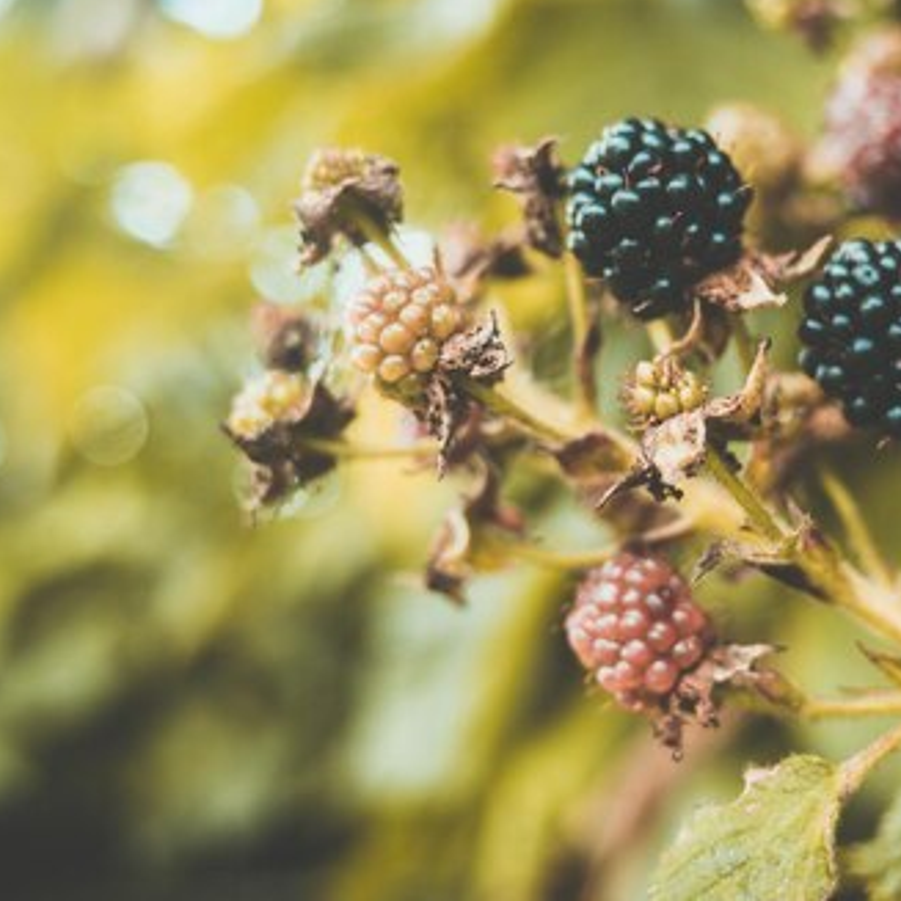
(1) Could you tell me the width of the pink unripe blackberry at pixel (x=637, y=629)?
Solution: 1.1 centimetres.
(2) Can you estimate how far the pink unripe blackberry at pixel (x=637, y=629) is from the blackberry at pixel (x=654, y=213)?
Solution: 3.5 centimetres.
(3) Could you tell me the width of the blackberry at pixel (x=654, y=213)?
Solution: 1.6 centimetres.
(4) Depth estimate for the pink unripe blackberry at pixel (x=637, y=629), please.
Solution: 14.5 centimetres.
